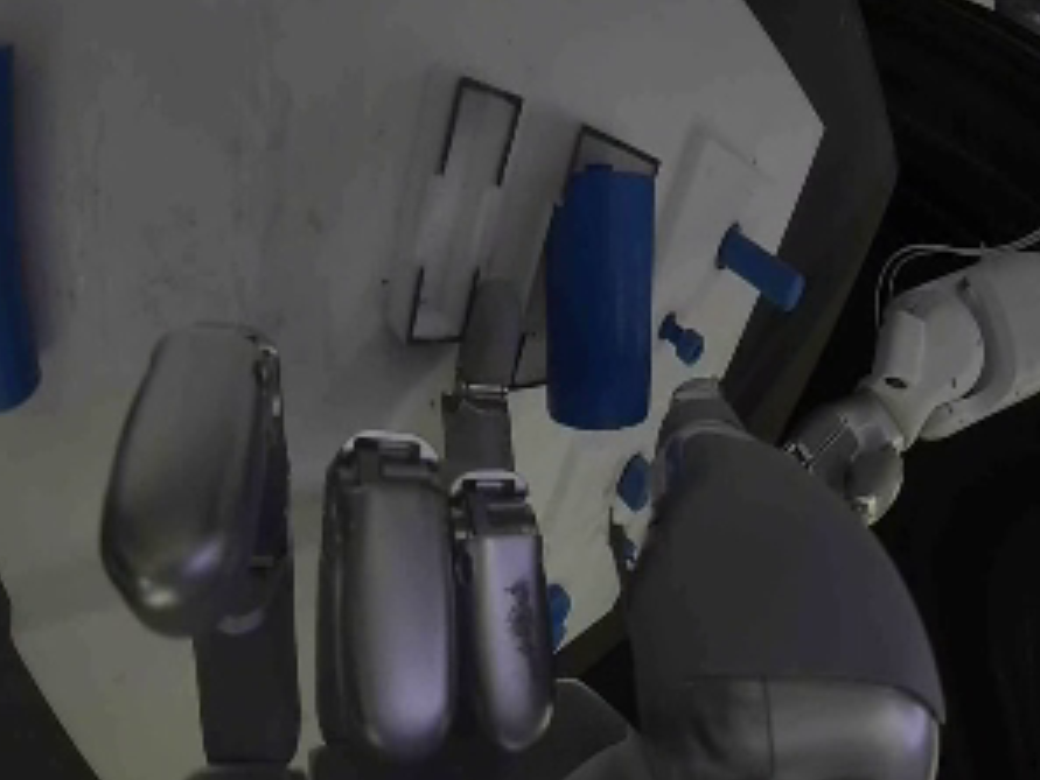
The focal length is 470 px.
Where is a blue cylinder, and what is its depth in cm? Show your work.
Position in the image: (604, 222)
Opposite edges: (548, 299), (649, 299)
Span in pixels = 649 - 548 = 101 px
Physical span ≈ 2.9 cm
Distance from the camera = focal length × physical span / span in pixels = 470 × 2.9 / 101 = 13.5 cm
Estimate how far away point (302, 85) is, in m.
0.083
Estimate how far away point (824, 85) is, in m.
0.242
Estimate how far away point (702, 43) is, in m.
0.155
